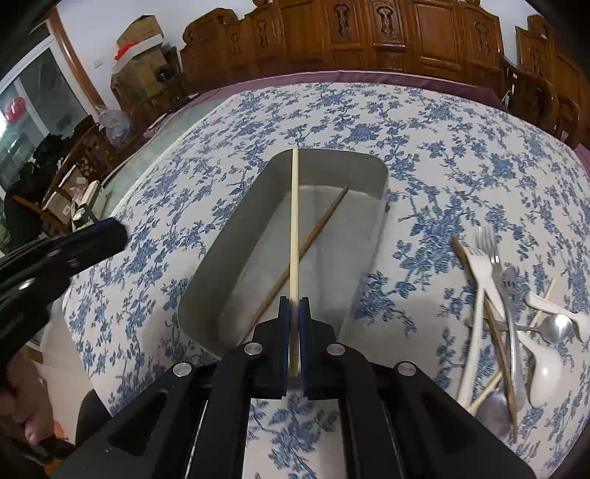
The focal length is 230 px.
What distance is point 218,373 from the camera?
0.064m

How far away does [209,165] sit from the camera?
0.366m

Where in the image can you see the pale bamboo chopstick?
(294,228)

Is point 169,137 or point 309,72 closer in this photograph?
point 169,137

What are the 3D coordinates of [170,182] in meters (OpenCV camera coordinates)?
(-0.240, -0.129, 0.383)

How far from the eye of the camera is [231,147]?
1.236ft

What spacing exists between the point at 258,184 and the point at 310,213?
6.4 cm

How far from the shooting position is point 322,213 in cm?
23.9

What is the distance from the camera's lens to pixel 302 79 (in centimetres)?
87.5

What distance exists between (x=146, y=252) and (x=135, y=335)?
4.98 inches

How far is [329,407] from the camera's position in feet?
0.461

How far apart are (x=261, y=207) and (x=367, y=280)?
12.8 cm

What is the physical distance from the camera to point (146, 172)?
1.494 ft

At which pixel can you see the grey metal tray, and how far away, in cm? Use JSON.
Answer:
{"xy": [372, 236], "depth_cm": 20.3}

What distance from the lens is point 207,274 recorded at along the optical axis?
0.599 ft

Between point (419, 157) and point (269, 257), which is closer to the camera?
point (269, 257)

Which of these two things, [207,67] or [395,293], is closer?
[395,293]

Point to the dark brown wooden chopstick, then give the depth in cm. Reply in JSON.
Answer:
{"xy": [306, 245], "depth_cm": 22.2}

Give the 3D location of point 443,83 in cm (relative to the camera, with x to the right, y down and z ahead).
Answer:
(64.3, -71.2, 61.8)

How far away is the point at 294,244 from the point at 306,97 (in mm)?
463
